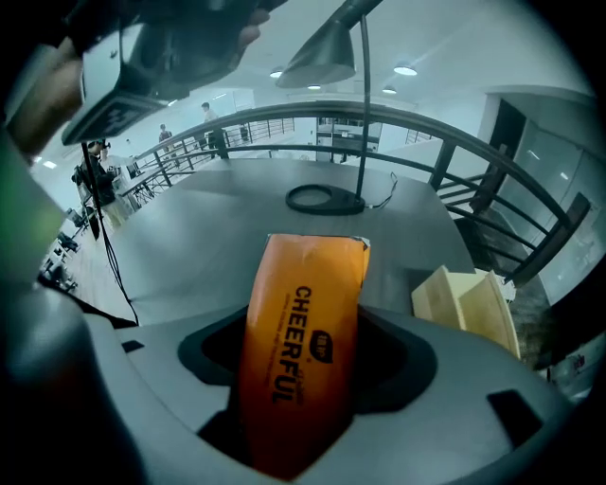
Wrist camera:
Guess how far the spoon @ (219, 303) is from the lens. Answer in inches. I'd need a view that shows the spoon, and this one doesn't.
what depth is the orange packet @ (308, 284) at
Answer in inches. 3.9 inches
